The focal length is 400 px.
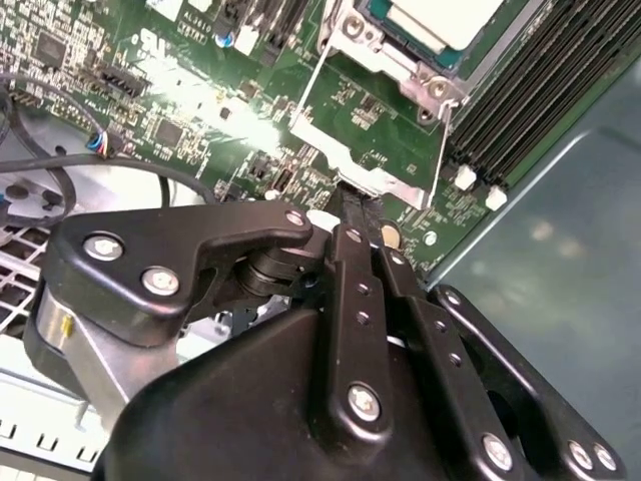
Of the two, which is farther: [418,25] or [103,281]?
[418,25]

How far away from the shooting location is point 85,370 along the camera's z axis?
0.226ft

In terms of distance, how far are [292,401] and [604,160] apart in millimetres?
172

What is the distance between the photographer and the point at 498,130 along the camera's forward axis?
7.41 inches

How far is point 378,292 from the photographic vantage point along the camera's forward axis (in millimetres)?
97

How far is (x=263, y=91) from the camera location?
0.182m

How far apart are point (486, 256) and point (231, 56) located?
0.156 metres

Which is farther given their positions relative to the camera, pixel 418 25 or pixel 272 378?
pixel 418 25

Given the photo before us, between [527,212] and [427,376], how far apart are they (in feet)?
0.469

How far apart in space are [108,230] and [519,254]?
173 millimetres

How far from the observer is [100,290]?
2.56 inches

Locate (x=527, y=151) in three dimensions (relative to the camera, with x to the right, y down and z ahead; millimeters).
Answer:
(103, -43, 194)

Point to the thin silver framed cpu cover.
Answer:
[396,180]

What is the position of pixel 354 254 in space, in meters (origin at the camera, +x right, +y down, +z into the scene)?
(0.010, 0.004, 0.111)

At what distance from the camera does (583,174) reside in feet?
0.569

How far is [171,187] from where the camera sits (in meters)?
0.222

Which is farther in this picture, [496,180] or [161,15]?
[496,180]

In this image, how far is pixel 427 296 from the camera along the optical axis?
121mm
